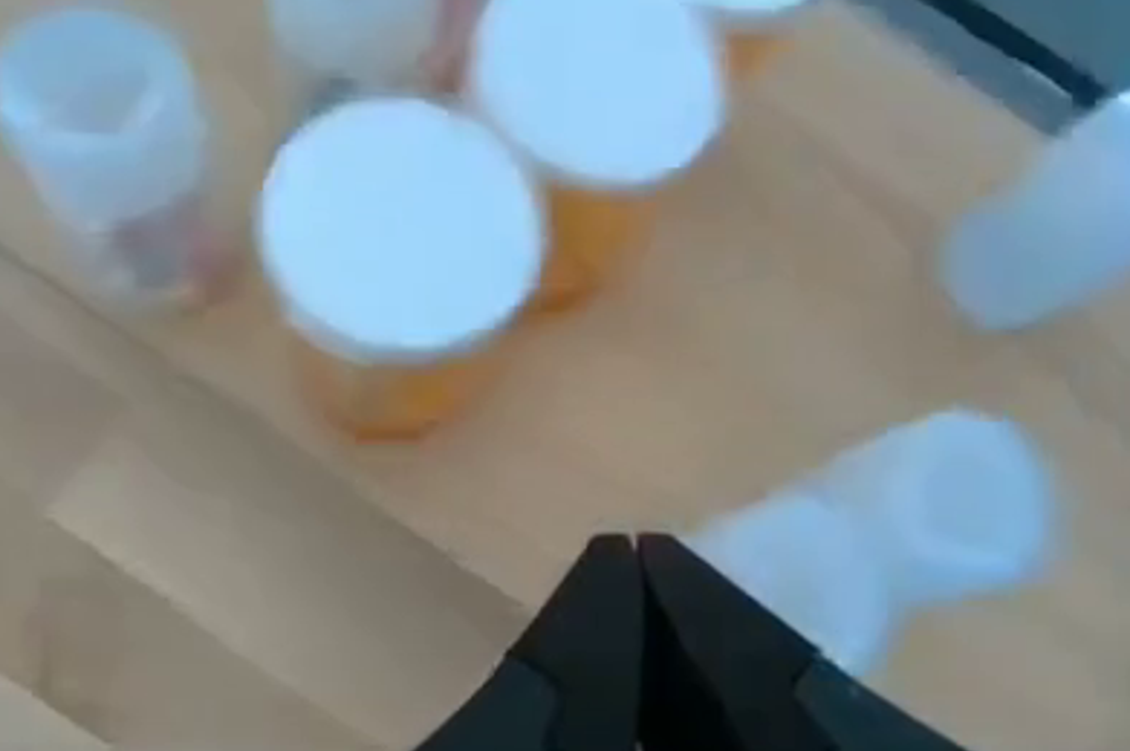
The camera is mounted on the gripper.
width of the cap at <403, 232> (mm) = 44
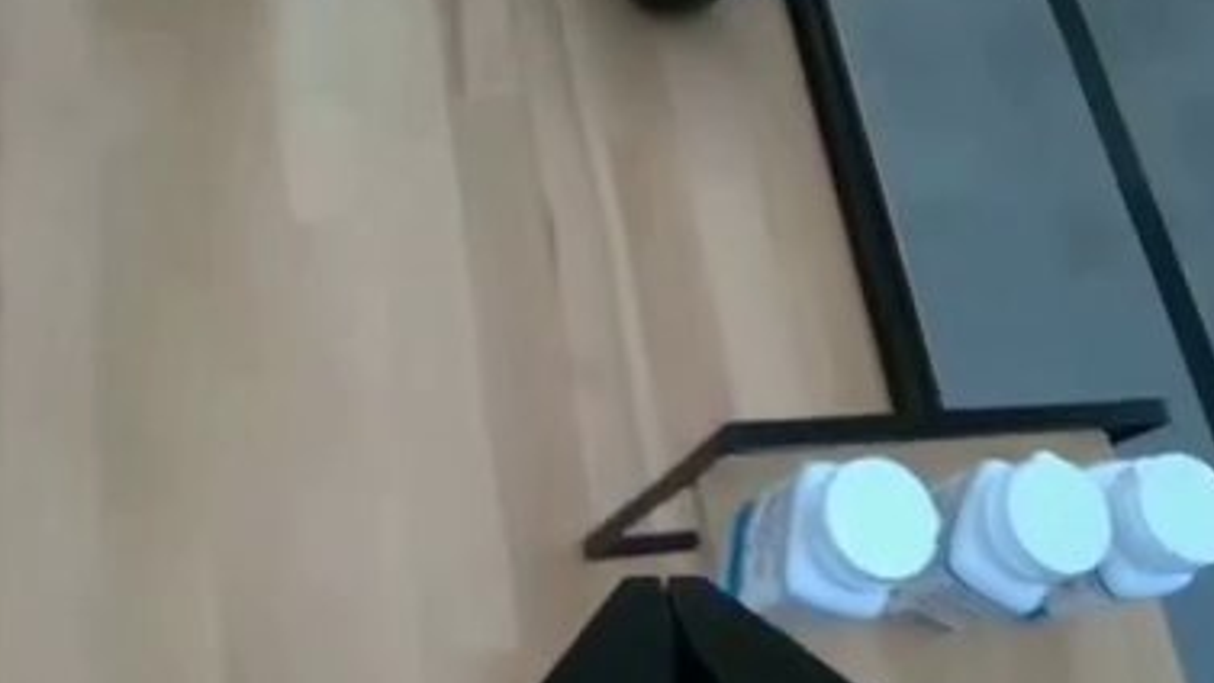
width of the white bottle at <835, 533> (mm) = 49
